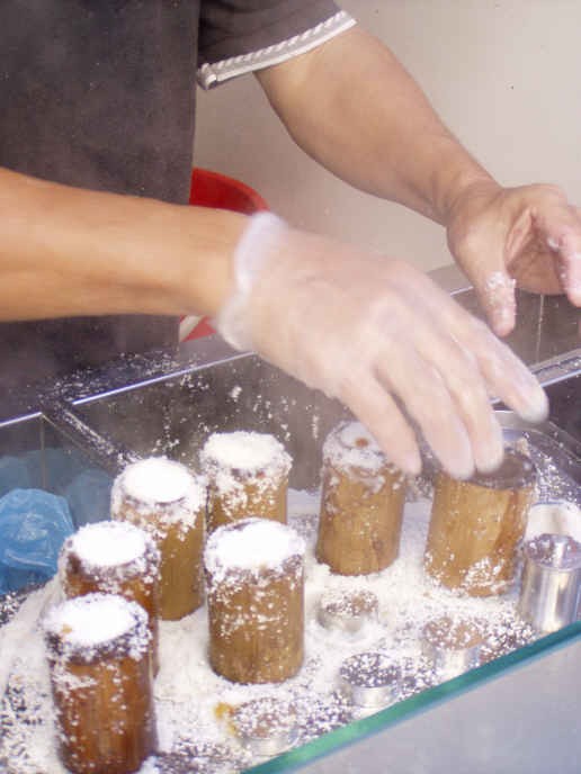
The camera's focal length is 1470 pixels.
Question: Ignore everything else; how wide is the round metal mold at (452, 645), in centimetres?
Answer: The round metal mold at (452, 645): about 3.4 centimetres.

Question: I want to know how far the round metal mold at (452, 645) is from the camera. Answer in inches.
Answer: That's 30.8 inches.

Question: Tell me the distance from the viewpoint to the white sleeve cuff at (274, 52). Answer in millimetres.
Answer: 1083 millimetres or so.

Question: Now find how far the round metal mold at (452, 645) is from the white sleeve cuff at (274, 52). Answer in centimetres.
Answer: 49.7 centimetres

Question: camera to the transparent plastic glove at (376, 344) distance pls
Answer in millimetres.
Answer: Close to 759 millimetres.

